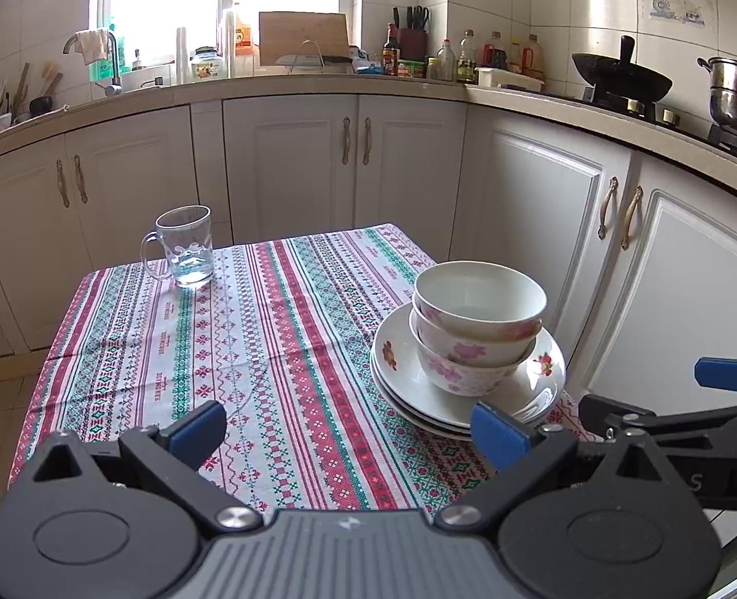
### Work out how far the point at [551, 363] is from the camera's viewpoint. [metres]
0.332 m.

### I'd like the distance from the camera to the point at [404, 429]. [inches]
12.5 in.

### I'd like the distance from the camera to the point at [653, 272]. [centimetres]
63.3 cm.

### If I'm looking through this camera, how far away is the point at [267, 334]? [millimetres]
418 mm.

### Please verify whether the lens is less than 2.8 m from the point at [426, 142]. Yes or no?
Yes.

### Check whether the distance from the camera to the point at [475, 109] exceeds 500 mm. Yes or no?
Yes.

